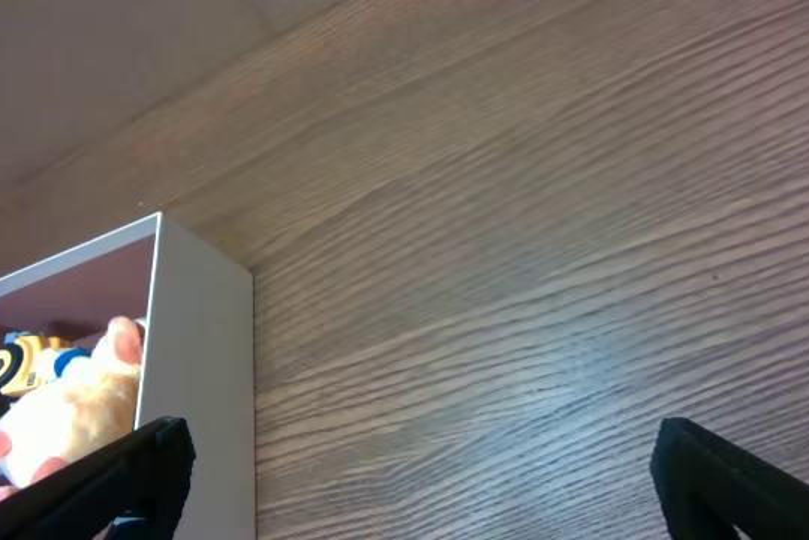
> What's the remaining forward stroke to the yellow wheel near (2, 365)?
around 199 millimetres
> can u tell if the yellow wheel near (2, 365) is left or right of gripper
left
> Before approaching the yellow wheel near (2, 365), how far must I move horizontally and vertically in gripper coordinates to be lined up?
285 millimetres to the left, 127 millimetres down
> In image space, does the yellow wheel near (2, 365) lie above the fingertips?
yes
